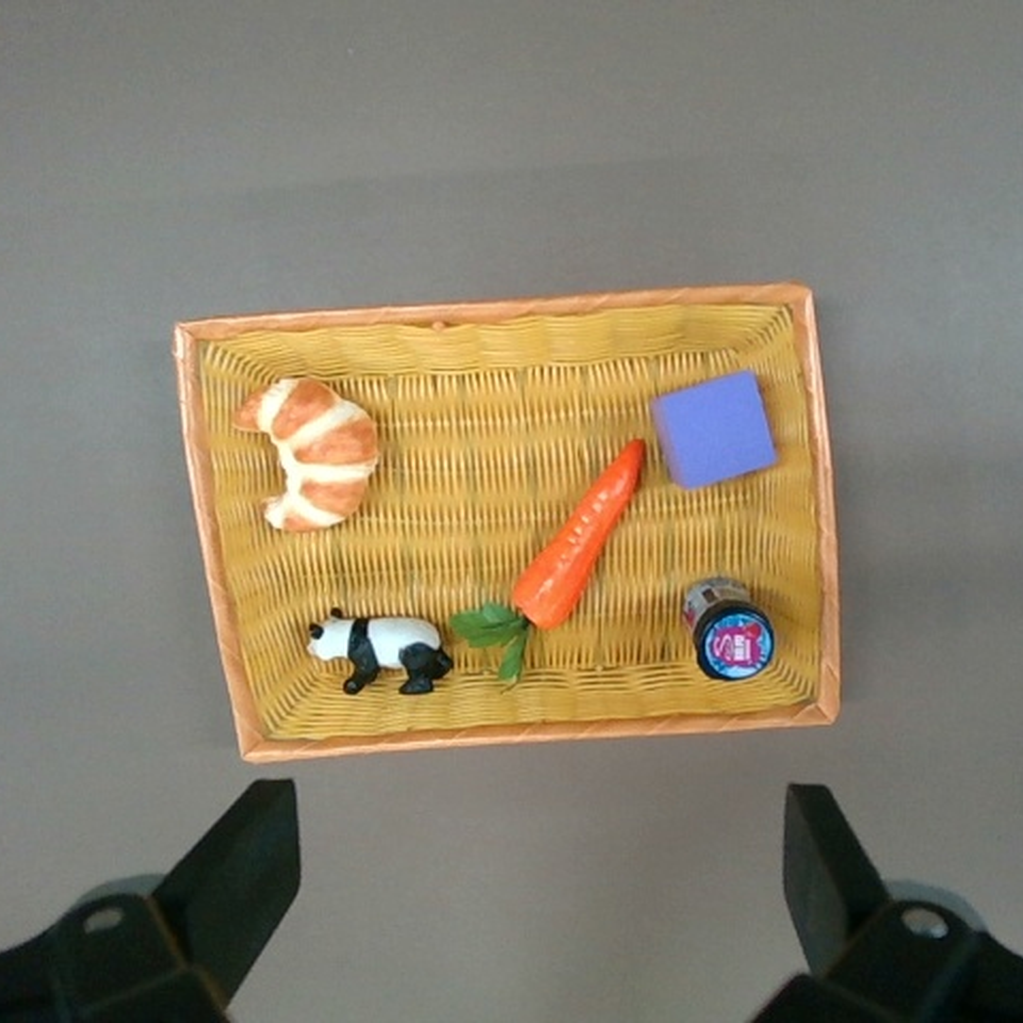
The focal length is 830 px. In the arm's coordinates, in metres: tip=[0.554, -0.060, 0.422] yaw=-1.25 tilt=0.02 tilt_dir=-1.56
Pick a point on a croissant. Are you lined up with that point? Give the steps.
Croissant: pixel (322, 435)
Where the gripper would land: (566, 559)
Gap right in the image ≈ -0.152 m
Gap up in the image ≈ 0.085 m
Image right, in the arm's axes = (cos(yaw), sin(yaw)) = (cos(-1.25), sin(-1.25)) = (0.315, -0.949)
Image up, in the arm's axes = (-sin(yaw), cos(yaw)) = (0.949, 0.315)
Move = gap right × image right + gap up × image up = -0.152 × (0.315, -0.949) + 0.085 × (0.949, 0.315) = (0.033, 0.171) m
Goal = tip + move = (0.554, -0.060) + (0.033, 0.171) = (0.587, 0.111) m
Distance to move = √(0.033² + 0.171²) = 0.174 m
Lined up (within 0.02 m)? 0.174 ≥ 0.02, so no
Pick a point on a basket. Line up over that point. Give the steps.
Basket: pixel (504, 403)
Where the gripper would land: (566, 559)
Gap right in the image ≈ -0.041 m
Gap up in the image ≈ 0.104 m
Image right, in the arm's axes = (cos(yaw), sin(yaw)) = (cos(-1.25), sin(-1.25)) = (0.315, -0.949)
Image up, in the arm's axes = (-sin(yaw), cos(yaw)) = (0.949, 0.315)
Move = gap right × image right + gap up × image up = -0.041 × (0.315, -0.949) + 0.104 × (0.949, 0.315) = (0.086, 0.072) m
Goal = tip + move = (0.554, -0.060) + (0.086, 0.072) = (0.640, 0.012) m
Distance to move = √(0.086² + 0.072²) = 0.112 m
Already lined up (within 0.02 m)? 0.112 ≥ 0.02, so no
